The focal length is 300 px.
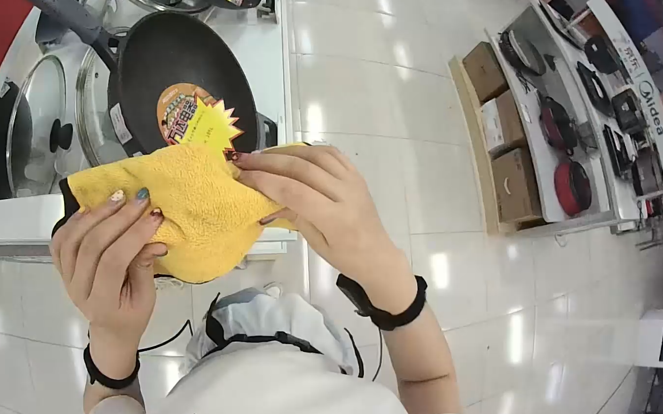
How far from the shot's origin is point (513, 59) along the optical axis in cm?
168.2

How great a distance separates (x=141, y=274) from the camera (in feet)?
0.61

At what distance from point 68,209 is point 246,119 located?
0.45 m

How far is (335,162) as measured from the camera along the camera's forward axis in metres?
0.25

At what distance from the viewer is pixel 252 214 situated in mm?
199

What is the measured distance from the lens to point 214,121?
1.763ft

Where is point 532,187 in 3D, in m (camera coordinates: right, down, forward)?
(1.256, -0.146, 1.562)

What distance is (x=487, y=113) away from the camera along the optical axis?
75.74 inches

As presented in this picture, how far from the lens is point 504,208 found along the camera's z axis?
1791mm

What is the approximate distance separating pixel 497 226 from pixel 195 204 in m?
2.13

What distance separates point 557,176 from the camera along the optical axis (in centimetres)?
148.4

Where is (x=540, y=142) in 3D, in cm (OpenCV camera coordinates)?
(132.7, -42.8, 153.4)

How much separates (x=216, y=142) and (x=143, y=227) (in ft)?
1.27

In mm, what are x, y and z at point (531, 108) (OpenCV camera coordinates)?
(1333, -666, 1586)

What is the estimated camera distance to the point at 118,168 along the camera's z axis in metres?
0.18
